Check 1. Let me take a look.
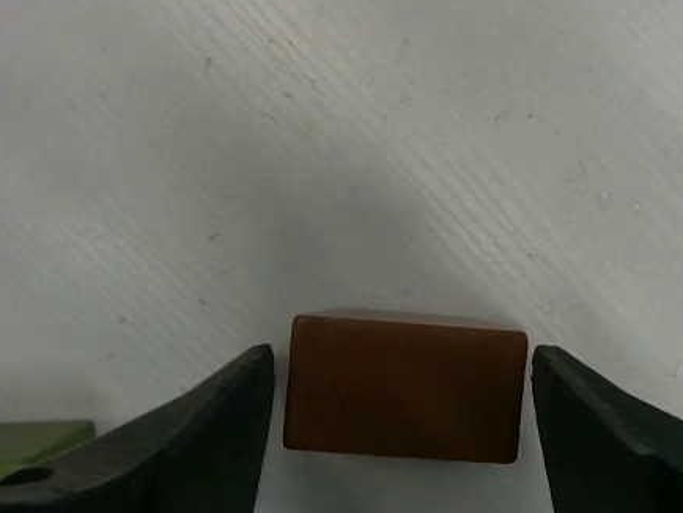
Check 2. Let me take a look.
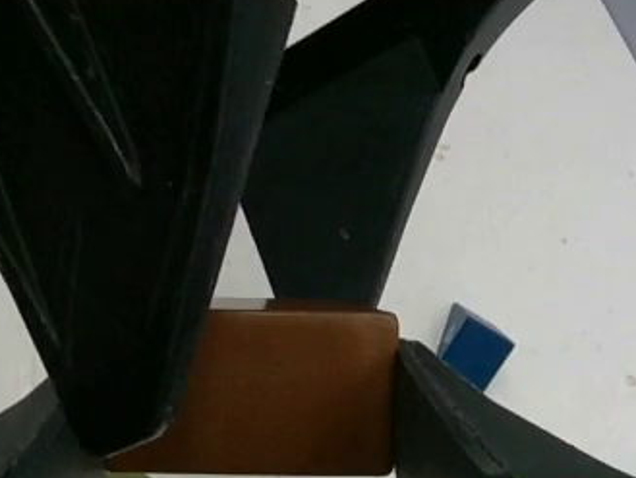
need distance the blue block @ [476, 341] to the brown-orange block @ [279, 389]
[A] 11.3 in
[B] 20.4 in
A
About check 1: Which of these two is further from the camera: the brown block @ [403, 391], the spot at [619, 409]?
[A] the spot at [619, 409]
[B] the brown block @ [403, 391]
B
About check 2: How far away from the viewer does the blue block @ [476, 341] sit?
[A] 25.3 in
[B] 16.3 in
B
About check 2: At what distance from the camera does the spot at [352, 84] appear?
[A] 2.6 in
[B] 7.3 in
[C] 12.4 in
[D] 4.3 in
B
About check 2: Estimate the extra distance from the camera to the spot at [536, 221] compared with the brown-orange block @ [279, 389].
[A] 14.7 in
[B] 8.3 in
A
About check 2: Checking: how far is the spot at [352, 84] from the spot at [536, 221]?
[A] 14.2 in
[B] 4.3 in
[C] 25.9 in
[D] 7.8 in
A
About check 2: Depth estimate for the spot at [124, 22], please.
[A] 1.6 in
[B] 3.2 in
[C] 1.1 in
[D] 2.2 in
B
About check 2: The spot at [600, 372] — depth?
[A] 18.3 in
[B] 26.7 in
A
